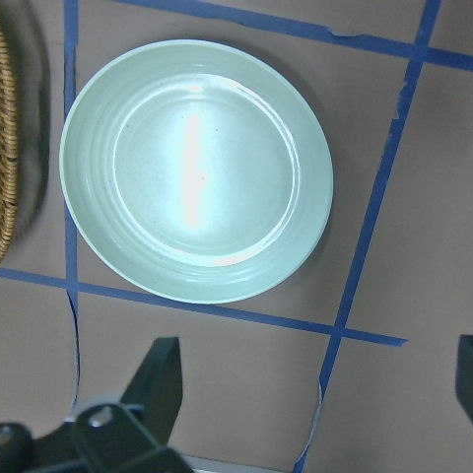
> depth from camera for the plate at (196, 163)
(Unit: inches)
13.7 inches.
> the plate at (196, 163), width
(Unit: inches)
7.7 inches.
